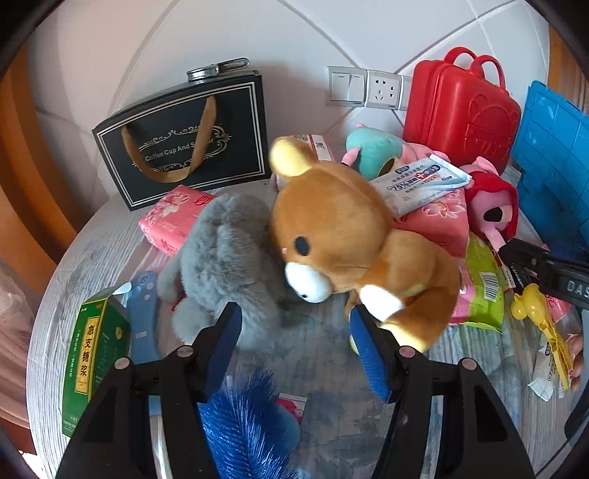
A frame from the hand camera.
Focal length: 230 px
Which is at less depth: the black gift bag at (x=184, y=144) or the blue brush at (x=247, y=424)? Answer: blue brush
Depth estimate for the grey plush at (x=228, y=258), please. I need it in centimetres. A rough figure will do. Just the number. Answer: 16
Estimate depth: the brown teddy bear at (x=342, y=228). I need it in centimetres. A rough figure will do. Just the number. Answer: 14
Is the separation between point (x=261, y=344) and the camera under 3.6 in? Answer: no
